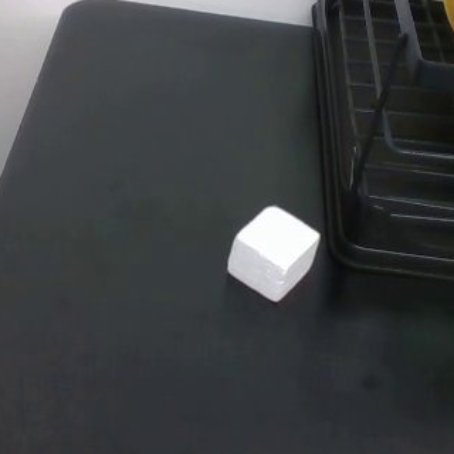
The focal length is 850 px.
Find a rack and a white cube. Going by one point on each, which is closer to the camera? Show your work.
Rack: pixel (417, 200), depth ≈ 52.6 cm
White cube: pixel (273, 254), depth ≈ 45.0 cm
Depths: 45.0 < 52.6
Answer: white cube
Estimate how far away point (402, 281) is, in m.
0.485
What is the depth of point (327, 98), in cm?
61.2
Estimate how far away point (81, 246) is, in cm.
47.7
